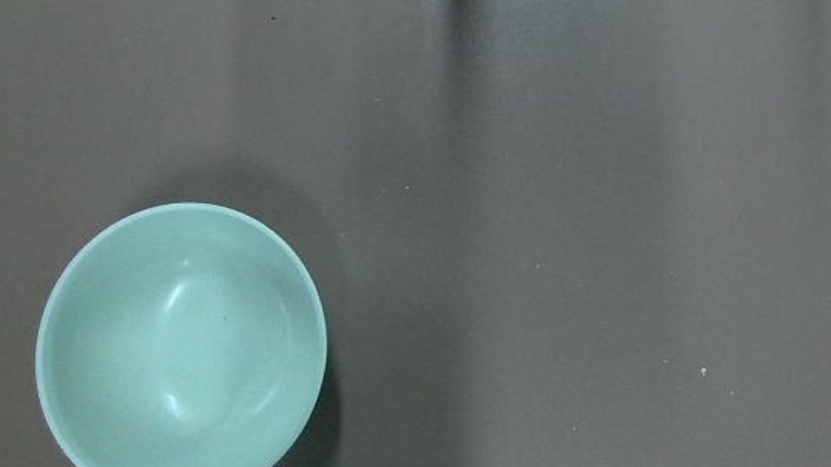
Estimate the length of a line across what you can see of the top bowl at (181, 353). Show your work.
True size ≈ 13.4 cm
Edges: (36, 354), (326, 354)
Size in pixels = 326 − 36 = 290 px
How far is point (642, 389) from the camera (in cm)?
37.1
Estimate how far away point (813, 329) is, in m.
0.37
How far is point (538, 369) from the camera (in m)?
0.37
